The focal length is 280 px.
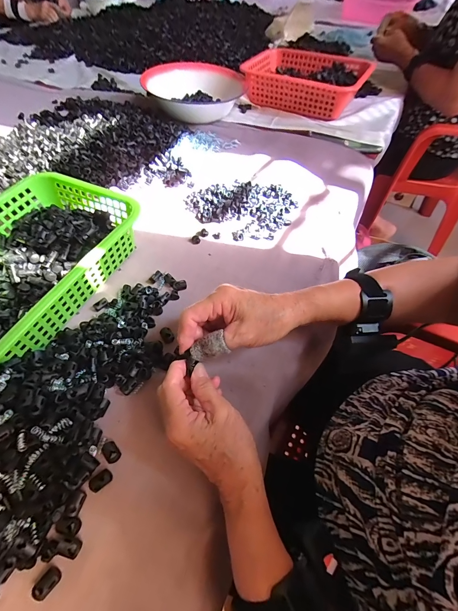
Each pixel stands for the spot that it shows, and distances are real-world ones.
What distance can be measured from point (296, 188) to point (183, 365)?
41.7 cm

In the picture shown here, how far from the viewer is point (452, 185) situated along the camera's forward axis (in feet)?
3.40

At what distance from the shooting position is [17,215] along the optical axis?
0.44m

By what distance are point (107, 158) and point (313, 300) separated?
535 millimetres

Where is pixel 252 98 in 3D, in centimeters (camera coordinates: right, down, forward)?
(6.7, -59.1, 80.3)

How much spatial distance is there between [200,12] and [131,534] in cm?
157.0

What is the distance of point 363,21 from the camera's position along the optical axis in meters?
1.87

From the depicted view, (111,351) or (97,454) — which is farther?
(111,351)

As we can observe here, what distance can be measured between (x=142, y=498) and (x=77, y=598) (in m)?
0.08

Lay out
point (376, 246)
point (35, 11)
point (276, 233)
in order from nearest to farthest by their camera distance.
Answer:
1. point (276, 233)
2. point (376, 246)
3. point (35, 11)

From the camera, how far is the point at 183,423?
0.24m

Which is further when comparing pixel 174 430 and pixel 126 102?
pixel 126 102

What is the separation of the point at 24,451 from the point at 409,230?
1.86 m

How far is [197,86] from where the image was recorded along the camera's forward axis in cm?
80.7

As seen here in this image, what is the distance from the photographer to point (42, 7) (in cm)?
153.7

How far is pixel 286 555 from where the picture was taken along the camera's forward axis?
0.23m

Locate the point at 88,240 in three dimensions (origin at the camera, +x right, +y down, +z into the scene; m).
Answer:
(-0.202, -0.094, 0.404)

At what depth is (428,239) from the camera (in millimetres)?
1568

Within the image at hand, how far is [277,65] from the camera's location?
885mm

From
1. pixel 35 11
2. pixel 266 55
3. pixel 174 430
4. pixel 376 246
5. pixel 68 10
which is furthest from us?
pixel 68 10

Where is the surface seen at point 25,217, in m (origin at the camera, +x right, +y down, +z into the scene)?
(-0.319, -0.137, 0.438)

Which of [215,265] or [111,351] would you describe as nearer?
[111,351]

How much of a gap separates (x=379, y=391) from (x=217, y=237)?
329mm
